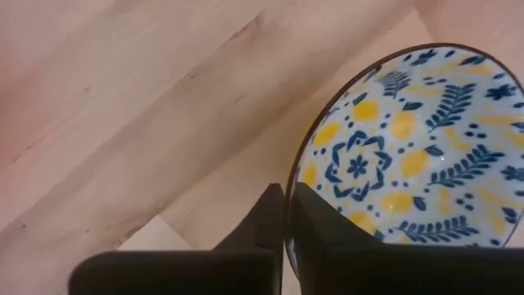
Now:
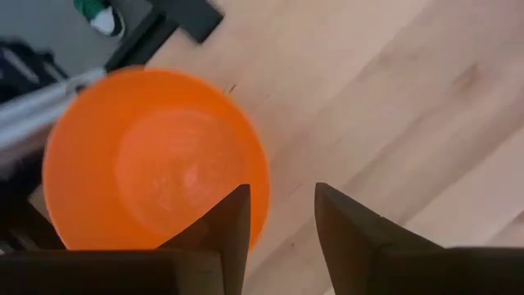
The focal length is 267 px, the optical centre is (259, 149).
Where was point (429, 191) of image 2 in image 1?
[201, 164]
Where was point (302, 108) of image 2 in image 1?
[25, 40]
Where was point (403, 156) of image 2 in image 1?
[169, 120]
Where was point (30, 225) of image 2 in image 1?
out of view
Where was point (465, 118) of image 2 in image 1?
[245, 80]
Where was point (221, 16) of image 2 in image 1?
out of view
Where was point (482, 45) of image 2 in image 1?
out of view
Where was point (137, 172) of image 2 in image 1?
out of view
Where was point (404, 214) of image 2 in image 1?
[170, 190]
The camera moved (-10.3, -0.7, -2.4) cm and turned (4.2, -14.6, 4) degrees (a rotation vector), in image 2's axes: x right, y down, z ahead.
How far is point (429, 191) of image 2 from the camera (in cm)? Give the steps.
In image 1: (201, 164)
Lens distortion: small
Without the rotation = (201, 164) rotated by (-4.2, 14.6, -4) degrees = (272, 185)
Disparity in x = 272 - 429 = -157 px
Pixels from centre = 272 - 259 = 13 px
Depth = (focal length * move right - pixels from centre * move ahead) / disparity = (267 * (-10.3) - 13 * (-2.4)) / (-157) = (-2750.1 - (-31.2)) / (-157) = -2718.9 / (-157) = 17.3 cm
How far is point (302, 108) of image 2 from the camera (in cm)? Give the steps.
In image 1: (25, 40)
Lens distortion: small
Without the rotation = (25, 40) rotated by (-4.2, 14.6, -4) degrees = (124, 89)
Disparity in x = 124 - 302 = -178 px
Pixels from centre = 124 - 259 = -135 px
Depth = (focal length * move right - pixels from centre * move ahead) / disparity = (267 * (-10.3) - (-135) * (-2.4)) / (-178) = (-2750.1 - 324) / (-178) = -3074.1 / (-178) = 17.3 cm
